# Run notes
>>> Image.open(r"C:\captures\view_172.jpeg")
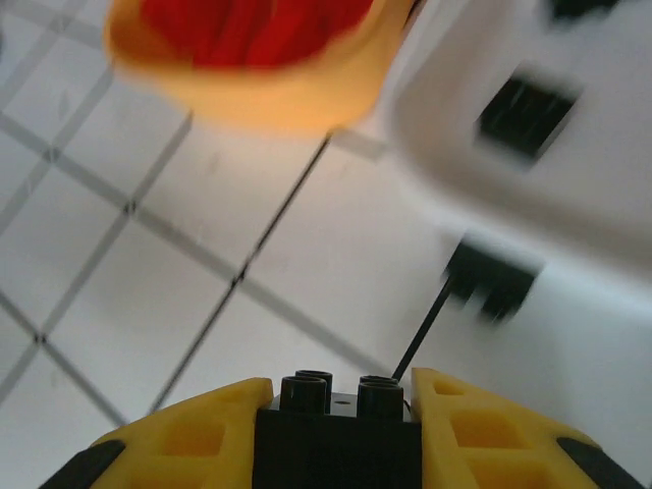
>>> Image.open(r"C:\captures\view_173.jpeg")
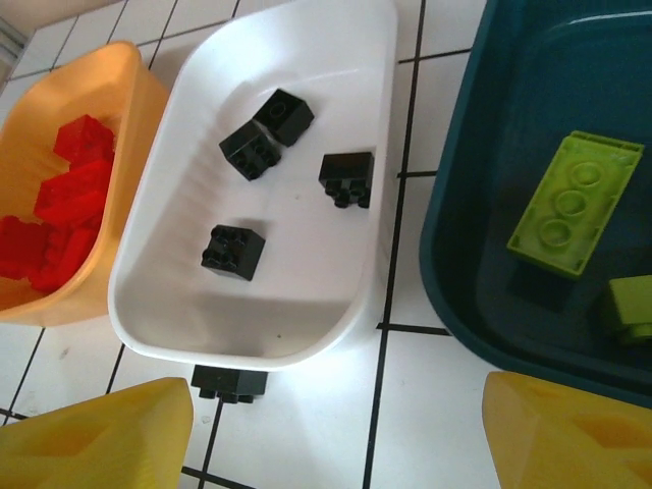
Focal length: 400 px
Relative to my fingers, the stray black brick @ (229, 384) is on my left.
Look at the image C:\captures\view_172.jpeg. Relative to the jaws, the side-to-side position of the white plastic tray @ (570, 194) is 110 mm right.
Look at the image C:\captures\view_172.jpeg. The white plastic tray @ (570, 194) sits 183 mm from the camera.
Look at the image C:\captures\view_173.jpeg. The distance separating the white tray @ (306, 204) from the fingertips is 200 mm.
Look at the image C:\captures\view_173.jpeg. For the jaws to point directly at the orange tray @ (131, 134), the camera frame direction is up.
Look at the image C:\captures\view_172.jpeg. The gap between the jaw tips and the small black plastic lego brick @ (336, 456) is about 23 mm.
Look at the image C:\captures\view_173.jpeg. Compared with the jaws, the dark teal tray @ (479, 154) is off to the right.
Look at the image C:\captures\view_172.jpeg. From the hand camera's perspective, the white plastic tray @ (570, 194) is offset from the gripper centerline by 13 mm up.
